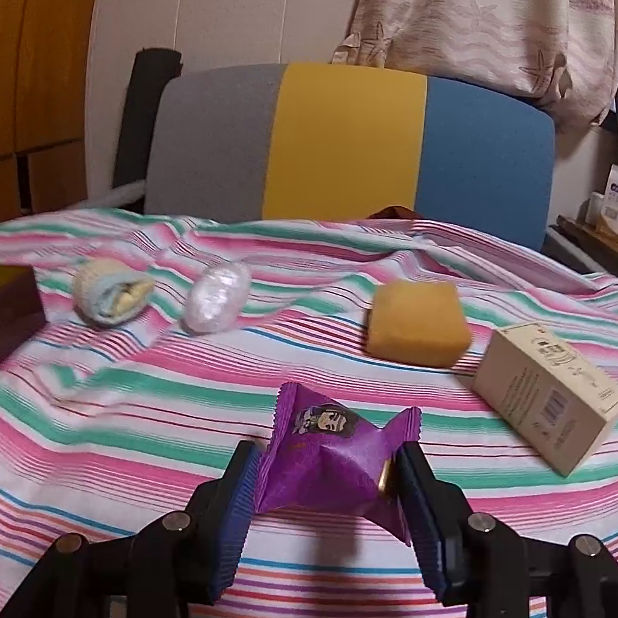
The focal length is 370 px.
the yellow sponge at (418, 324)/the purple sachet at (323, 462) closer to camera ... purple sachet
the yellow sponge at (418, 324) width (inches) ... 2.8
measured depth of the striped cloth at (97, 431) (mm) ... 172
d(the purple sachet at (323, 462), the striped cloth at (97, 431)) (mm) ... 139
